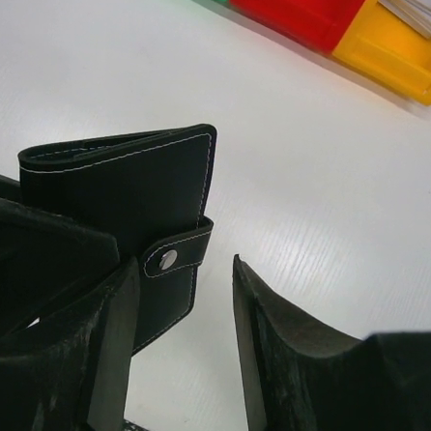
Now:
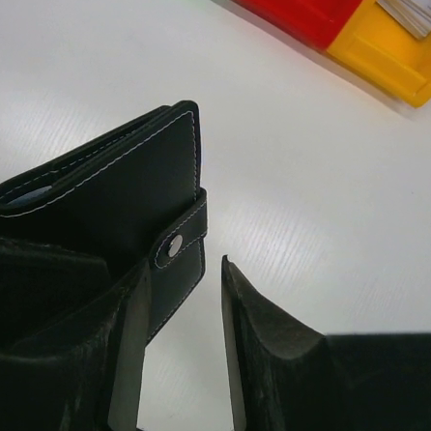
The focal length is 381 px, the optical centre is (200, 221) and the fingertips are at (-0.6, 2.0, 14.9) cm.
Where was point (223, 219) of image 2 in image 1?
[234, 222]
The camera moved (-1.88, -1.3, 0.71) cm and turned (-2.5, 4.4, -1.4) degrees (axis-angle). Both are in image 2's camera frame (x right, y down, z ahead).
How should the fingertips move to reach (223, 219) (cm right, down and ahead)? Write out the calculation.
Match in image 1: (234, 222)
Lens distortion: small
Corrected for the turn = (234, 222) rotated by (2.5, -4.4, 1.4) degrees = (205, 206)
Parallax in x = 205 - 223 = -18 px
Pixels from centre = 205 - 200 = 5 px
Depth = (focal length * move right - pixels from centre * move ahead) / parallax = (381 * (-1.88) - 5 * 0.71) / (-18) = (-716.28 - 3.55) / (-18) = -719.83 / (-18) = 40.0 cm
Right of the camera = (x - centre x) * depth / focal length = (223 - 200) * 40.0 / 381 = 2.4 cm
Down from the camera = (y - centre y) * depth / focal length = (219 - 221) * 40.0 / 381 = -0.2 cm
From the fingertips = (right, down, depth) - fingertips = (2.4, -0.2, 40.0) - (-0.6, 2.0, 14.9) = (3.0, -2.2, 25.1) cm
Between the fingers? no
